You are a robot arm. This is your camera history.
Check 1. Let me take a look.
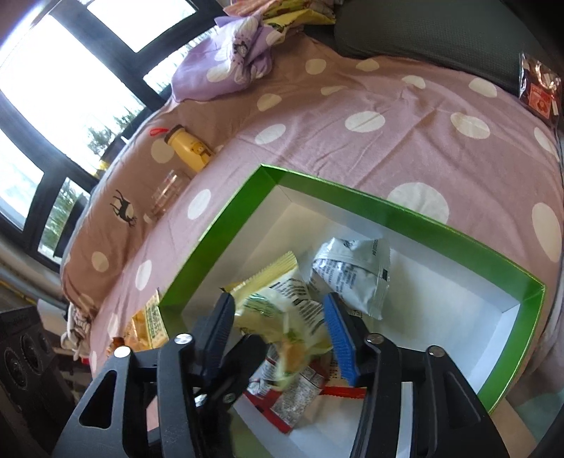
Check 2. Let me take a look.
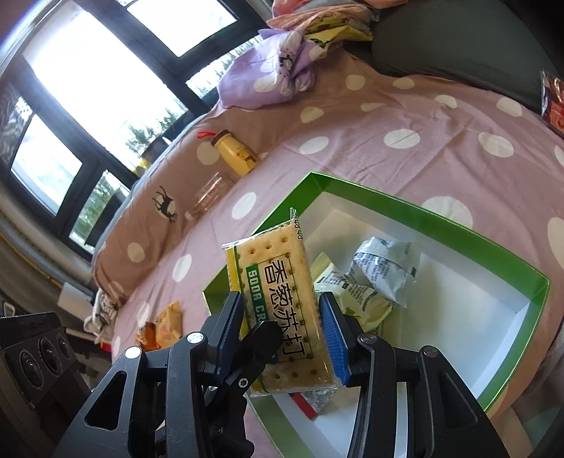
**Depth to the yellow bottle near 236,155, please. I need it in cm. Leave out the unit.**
50.7

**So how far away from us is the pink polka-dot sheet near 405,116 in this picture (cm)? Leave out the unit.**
31.6

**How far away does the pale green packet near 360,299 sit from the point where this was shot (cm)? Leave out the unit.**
14.6

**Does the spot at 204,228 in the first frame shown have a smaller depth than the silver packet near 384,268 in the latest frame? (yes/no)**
No

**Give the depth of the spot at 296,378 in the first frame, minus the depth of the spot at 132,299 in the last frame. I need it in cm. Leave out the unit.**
-41.1

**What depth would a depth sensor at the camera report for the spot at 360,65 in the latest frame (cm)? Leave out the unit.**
46.3

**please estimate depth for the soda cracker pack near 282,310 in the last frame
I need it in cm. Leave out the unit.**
11.4

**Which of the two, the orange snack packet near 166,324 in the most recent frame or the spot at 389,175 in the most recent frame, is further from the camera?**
orange snack packet near 166,324 in the most recent frame

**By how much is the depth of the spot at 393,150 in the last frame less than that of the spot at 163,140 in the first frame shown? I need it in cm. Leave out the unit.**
16.5

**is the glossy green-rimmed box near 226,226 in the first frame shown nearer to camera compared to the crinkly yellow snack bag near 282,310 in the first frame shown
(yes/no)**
No

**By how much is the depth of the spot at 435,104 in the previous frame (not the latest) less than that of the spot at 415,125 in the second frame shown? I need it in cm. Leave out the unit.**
6.1

